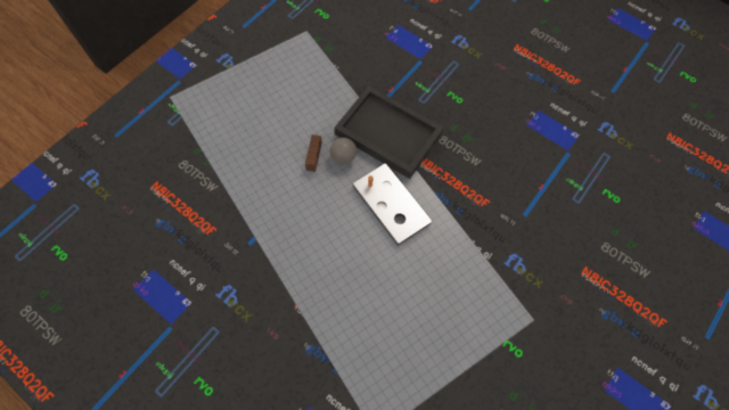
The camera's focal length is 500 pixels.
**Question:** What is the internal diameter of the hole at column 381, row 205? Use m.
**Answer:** 0.016 m

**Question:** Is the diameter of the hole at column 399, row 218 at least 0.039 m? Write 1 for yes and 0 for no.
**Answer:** 0

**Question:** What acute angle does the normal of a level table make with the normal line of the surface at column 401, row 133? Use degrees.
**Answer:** 0 degrees

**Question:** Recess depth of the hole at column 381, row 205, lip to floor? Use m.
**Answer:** 0.007 m

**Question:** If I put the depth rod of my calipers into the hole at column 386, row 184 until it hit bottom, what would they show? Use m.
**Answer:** 0.004 m

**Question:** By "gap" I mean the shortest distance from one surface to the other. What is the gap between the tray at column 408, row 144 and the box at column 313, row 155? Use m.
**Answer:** 0.024 m

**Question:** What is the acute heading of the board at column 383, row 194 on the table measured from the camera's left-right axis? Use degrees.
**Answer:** 55 degrees

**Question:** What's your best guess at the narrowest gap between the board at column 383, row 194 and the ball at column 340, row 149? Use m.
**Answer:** 0.029 m

